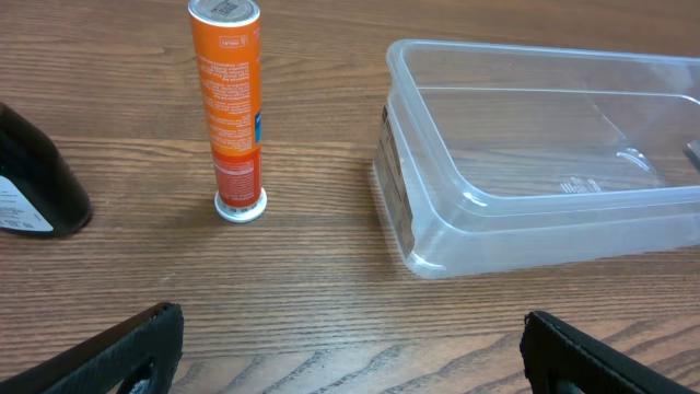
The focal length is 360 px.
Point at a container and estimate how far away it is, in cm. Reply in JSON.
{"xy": [536, 160], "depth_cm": 33.0}
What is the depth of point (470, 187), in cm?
16.2
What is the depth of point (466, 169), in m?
0.305
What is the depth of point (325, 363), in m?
0.194
